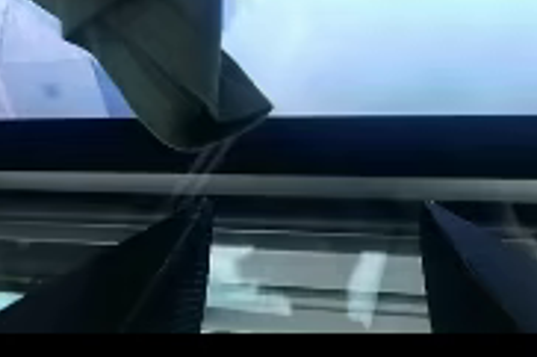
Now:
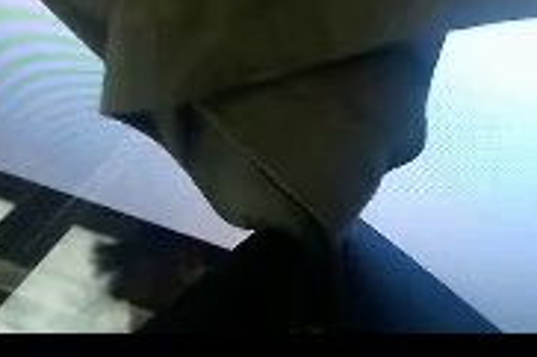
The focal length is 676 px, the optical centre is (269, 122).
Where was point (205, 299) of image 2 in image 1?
on the gripper
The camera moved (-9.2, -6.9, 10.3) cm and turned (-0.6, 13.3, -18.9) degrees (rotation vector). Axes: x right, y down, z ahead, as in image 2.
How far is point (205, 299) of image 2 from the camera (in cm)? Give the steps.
Match in image 1: it moves with the camera, so can't triangulate
Depth ≈ 10.9 cm
